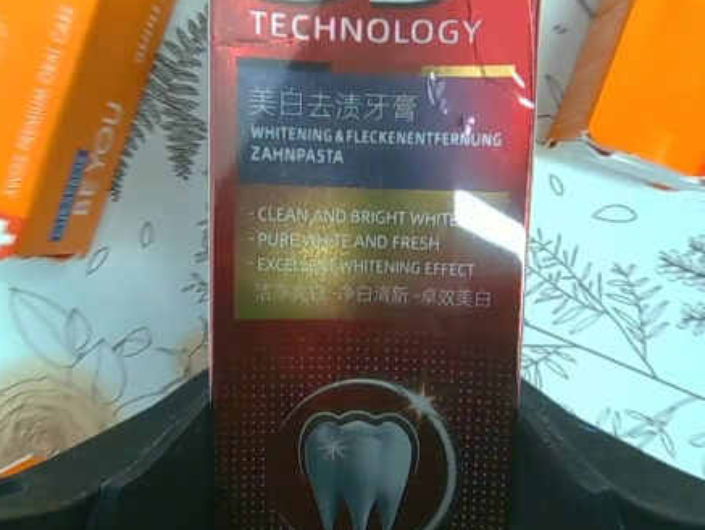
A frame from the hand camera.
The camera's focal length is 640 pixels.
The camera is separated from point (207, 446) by 106 millimeters.
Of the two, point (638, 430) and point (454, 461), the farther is point (638, 430).
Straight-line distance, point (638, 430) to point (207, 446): 127 millimeters.
